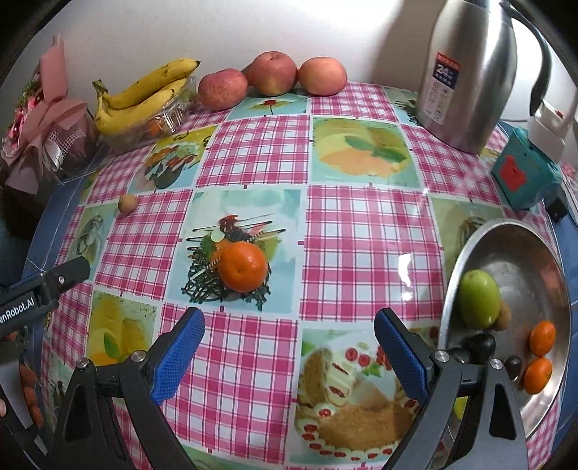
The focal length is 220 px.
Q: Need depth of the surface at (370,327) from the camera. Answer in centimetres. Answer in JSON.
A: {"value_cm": 15.0}
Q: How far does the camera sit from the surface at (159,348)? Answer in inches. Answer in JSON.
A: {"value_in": 2.8}
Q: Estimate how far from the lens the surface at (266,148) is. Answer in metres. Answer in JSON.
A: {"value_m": 0.233}
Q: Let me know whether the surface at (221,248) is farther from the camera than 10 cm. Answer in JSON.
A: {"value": true}
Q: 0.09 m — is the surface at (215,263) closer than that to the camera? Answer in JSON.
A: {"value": false}
